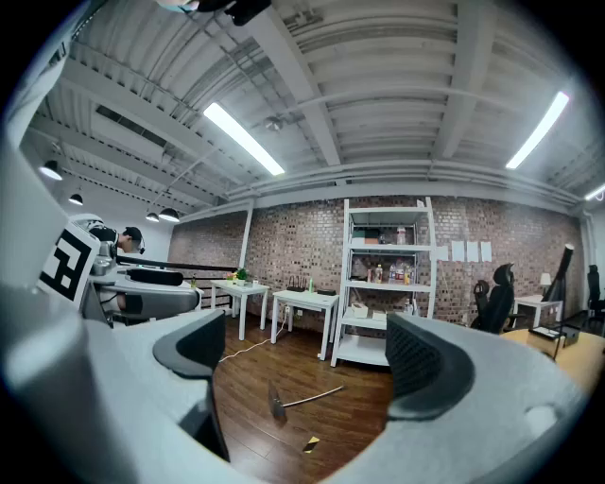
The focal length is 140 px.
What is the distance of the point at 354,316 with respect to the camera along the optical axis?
4.979ft

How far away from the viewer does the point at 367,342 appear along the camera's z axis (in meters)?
1.589

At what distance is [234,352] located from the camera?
1.385 m

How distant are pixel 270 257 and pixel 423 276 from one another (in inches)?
99.82

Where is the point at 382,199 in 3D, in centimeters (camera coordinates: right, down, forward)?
(125.8, -69.8, 208.3)

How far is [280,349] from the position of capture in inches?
64.08

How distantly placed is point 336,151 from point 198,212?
4.360 meters

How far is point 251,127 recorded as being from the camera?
5.160 ft

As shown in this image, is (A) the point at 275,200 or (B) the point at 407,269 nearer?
(B) the point at 407,269

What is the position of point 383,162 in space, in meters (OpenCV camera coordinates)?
(1.040, -1.068, 1.592)

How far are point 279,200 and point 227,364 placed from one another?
107.87 inches

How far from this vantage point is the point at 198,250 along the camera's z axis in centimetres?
381.0

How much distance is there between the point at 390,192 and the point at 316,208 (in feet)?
4.179

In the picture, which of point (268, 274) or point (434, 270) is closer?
point (434, 270)

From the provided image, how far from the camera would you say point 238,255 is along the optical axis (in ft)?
9.897

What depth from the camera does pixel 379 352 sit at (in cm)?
133.8

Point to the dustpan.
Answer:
[275, 402]

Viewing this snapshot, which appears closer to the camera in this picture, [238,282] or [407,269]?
[407,269]
